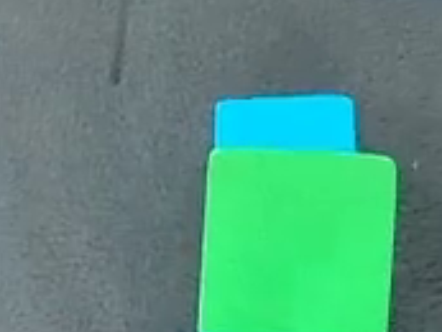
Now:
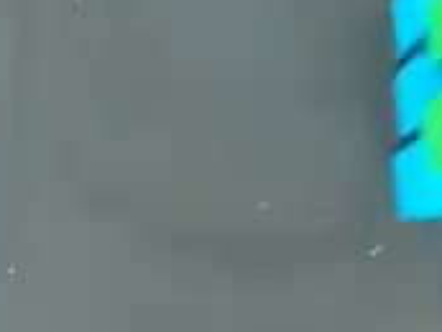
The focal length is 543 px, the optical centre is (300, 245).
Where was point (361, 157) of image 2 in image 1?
out of view
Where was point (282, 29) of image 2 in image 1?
[39, 184]
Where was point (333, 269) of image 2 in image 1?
out of view
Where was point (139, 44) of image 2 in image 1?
out of view
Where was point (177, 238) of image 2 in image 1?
out of view
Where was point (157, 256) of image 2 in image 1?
out of view
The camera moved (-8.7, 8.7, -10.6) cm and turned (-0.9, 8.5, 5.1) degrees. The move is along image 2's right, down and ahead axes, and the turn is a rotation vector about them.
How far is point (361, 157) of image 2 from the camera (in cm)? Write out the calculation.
Match in image 1: out of view, so can't triangulate
Depth by eye ≈ 23.8 cm
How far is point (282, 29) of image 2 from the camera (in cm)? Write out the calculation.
Match in image 1: (39, 184)
Lens distortion: too large to triangulate
Depth by eye ≈ 23.3 cm
